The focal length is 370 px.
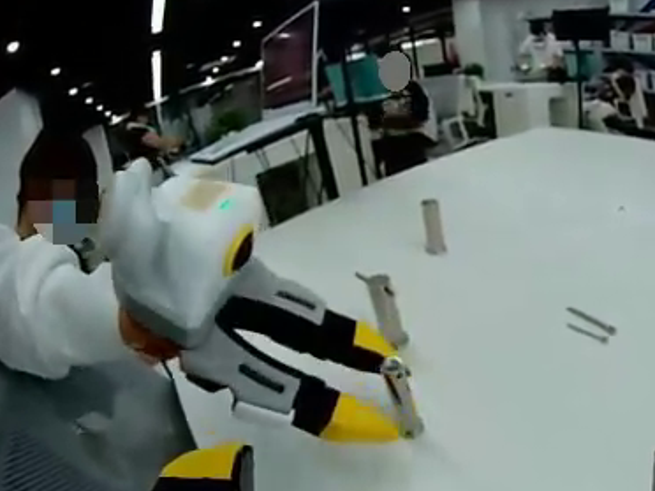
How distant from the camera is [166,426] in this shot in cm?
29.6

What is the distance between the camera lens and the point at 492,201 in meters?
0.540

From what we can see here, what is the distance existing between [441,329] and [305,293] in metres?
0.137

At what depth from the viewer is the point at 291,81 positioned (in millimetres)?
822

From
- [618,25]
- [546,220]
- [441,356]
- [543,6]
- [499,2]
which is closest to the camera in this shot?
[441,356]

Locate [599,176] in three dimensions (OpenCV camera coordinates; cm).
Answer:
(48.0, -14.2, 54.2)

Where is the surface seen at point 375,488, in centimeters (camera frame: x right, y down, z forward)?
(2.1, 14.6, 19.1)

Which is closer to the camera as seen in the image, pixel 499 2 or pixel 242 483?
pixel 242 483

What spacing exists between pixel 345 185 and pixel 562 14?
3035mm

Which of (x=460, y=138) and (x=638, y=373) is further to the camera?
(x=460, y=138)

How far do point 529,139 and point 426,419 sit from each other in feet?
2.997

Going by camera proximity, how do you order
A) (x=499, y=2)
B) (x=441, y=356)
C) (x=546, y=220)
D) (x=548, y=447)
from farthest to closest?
(x=499, y=2), (x=546, y=220), (x=441, y=356), (x=548, y=447)

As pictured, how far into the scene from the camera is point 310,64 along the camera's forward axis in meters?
0.723

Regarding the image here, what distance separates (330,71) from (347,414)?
2.077 m

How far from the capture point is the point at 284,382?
0.187 m

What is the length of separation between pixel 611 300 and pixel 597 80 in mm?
4610

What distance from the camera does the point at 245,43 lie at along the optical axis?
486.8cm

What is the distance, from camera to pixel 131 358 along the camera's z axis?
33.9 centimetres

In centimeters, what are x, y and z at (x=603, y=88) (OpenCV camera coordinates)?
(305.1, -201.7, 326.6)

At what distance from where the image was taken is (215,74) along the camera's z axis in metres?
4.868

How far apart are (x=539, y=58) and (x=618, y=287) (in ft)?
15.554

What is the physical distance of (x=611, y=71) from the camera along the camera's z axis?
10.887ft

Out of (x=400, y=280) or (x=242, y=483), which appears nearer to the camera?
(x=242, y=483)
